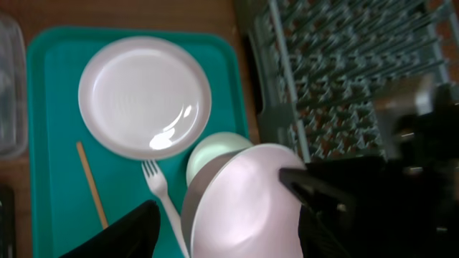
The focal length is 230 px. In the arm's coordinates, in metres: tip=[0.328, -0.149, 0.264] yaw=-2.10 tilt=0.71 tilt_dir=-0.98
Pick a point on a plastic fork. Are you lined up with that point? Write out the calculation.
Plastic fork: at (161, 189)
Going straight down, the gripper lands at: (164, 179)
Offset right in the picture ≈ -0.004 m
Offset up in the picture ≈ -0.014 m
Picture right, in the arm's axes = (cos(yaw), sin(yaw)) = (cos(-2.10), sin(-2.10)) = (-0.505, -0.863)
Picture up, in the arm's axes = (-sin(yaw), cos(yaw)) = (0.863, -0.505)
Move = offset right · picture right + offset up · picture up = -0.004 · (-0.505, -0.863) + (-0.014) · (0.863, -0.505) = (-0.010, 0.011) m
Target = tip + move = (0.328, -0.149) + (-0.010, 0.011) = (0.318, -0.138) m
Distance to move = √((-0.010)² + 0.011²) = 0.015 m
Lined up (within 0.02 m)? 0.015 < 0.02, so yes
